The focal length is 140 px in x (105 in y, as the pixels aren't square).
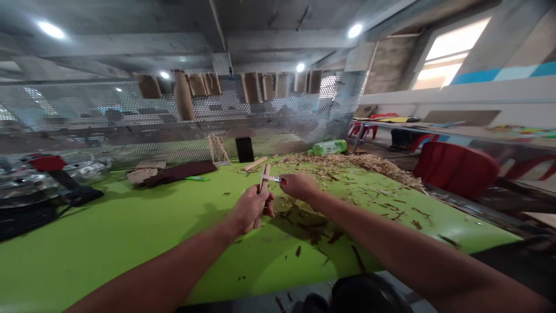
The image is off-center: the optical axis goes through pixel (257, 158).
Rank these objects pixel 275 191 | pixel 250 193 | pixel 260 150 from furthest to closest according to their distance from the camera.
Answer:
1. pixel 260 150
2. pixel 275 191
3. pixel 250 193

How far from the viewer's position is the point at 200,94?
55.7 centimetres

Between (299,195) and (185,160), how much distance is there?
695mm

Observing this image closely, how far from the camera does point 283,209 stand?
387 mm

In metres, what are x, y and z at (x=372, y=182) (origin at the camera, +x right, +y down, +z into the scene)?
(0.406, 0.111, 0.486)

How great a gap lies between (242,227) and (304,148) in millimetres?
729

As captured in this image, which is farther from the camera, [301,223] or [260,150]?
[260,150]

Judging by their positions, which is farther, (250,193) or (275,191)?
(275,191)

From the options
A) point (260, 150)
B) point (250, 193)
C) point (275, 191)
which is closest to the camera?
point (250, 193)

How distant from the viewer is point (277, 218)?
35.7cm

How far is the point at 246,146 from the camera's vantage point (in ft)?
2.343

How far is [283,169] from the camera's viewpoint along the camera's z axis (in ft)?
2.087

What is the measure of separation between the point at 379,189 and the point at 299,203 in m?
0.280

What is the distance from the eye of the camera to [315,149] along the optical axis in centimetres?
76.1

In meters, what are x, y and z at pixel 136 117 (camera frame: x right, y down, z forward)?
(-2.205, -0.995, 2.487)

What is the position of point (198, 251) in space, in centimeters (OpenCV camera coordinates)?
(-9.6, 19.6, 22.0)

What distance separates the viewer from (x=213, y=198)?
0.459 m

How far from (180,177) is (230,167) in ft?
0.736

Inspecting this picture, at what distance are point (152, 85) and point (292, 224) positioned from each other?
0.756 metres

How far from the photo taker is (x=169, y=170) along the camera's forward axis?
0.672m

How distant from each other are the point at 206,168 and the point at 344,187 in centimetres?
58.6

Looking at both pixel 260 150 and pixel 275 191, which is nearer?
pixel 275 191

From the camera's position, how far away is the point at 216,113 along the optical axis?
5501 millimetres
